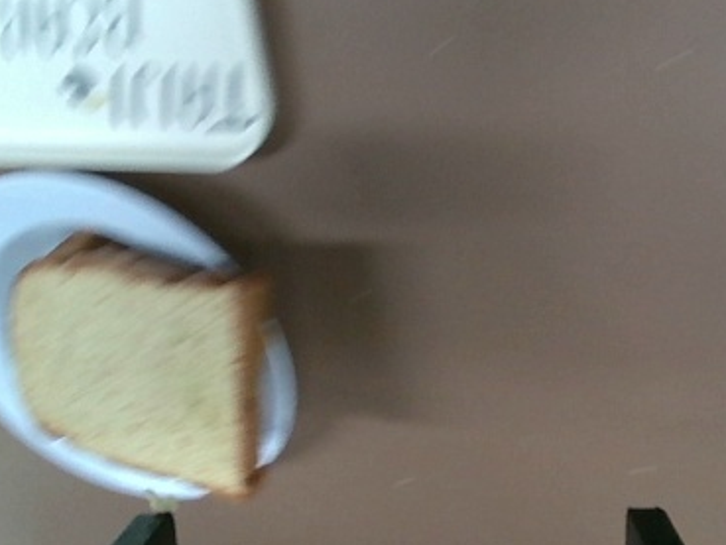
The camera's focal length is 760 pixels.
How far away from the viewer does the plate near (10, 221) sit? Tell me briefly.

The plate near (10, 221) is at a depth of 0.403 m.

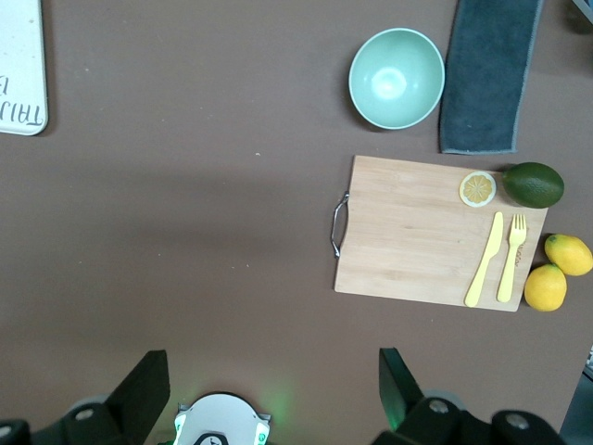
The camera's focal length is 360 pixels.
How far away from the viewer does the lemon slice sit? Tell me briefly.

The lemon slice is at a depth of 0.574 m.

